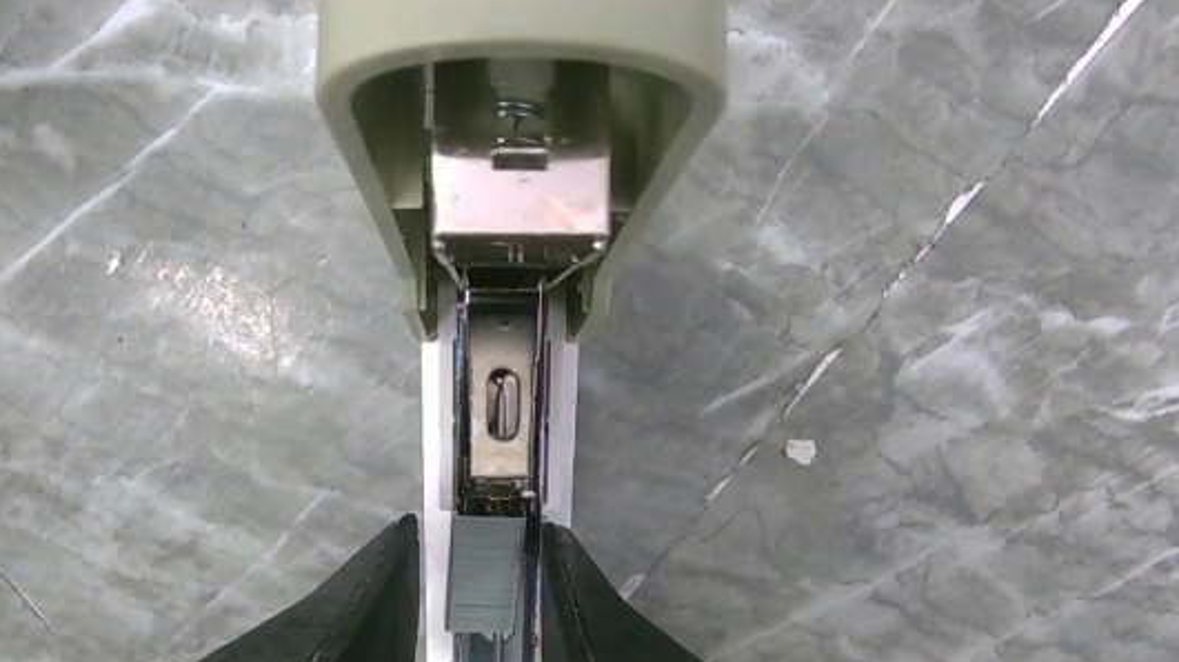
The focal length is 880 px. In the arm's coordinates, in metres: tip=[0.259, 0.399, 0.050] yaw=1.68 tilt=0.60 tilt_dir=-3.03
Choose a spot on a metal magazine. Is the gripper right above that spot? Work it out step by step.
Metal magazine: at (505, 385)
Going straight down, the gripper lands at: (476, 539)
Offset right in the image ≈ 0.005 m
Offset up in the image ≈ 0.029 m
Image right, in the arm's axes = (cos(yaw), sin(yaw)) = (cos(1.68), sin(1.68)) = (-0.109, 0.994)
Image up, in the arm's axes = (-sin(yaw), cos(yaw)) = (-0.994, -0.109)
Move = offset right × image right + offset up × image up = 0.005 × (-0.109, 0.994) + 0.029 × (-0.994, -0.109) = (-0.029, 0.002) m
Target = tip + move = (0.259, 0.399) + (-0.029, 0.002) = (0.230, 0.401) m
Distance to move = √((-0.029)² + 0.002²) = 0.029 m
Lined up (within 0.02 m)? 0.029 ≥ 0.02, so no
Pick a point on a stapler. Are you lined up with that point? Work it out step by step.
Stapler: at (525, 38)
Going straight down, the gripper lands at: (476, 539)
Offset right in the image ≈ 0.007 m
Offset up in the image ≈ 0.068 m
Image right, in the arm's axes = (cos(yaw), sin(yaw)) = (cos(1.68), sin(1.68)) = (-0.109, 0.994)
Image up, in the arm's axes = (-sin(yaw), cos(yaw)) = (-0.994, -0.109)
Move = offset right × image right + offset up × image up = 0.007 × (-0.109, 0.994) + 0.068 × (-0.994, -0.109) = (-0.068, 0.000) m
Target = tip + move = (0.259, 0.399) + (-0.068, 0.000) = (0.191, 0.399) m
Distance to move = √((-0.068)² + 0.000²) = 0.068 m
Lined up (within 0.02 m)? 0.068 ≥ 0.02, so no
